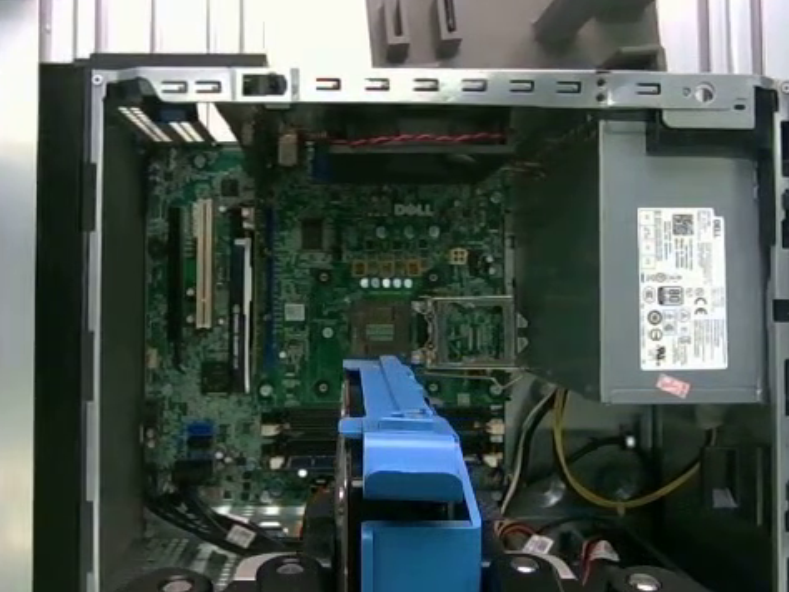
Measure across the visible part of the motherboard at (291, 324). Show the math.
Real size ~ 24.8 cm
Edge pixels: (147, 324), (520, 324)
Size in pixels = 520 - 147 = 373 px
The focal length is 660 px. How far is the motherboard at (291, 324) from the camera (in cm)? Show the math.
Depth = focal length * real size / size in pixels = 660 * 24.8 / 373 = 43.9 cm
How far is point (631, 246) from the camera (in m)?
0.314
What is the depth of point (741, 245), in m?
0.315
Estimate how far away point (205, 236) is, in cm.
43.5
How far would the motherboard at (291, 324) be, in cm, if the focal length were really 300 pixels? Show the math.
Depth = focal length * real size / size in pixels = 300 * 24.8 / 373 = 19.9 cm
